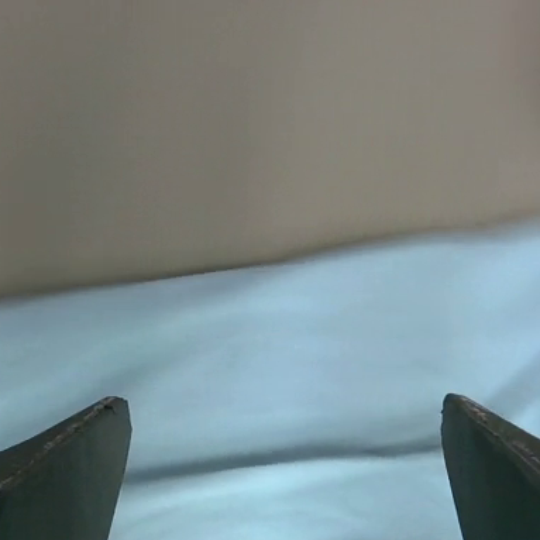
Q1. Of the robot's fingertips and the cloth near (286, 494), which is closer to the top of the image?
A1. the robot's fingertips

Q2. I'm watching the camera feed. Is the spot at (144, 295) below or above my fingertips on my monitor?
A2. above

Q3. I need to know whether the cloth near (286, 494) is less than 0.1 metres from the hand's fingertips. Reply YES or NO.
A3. NO

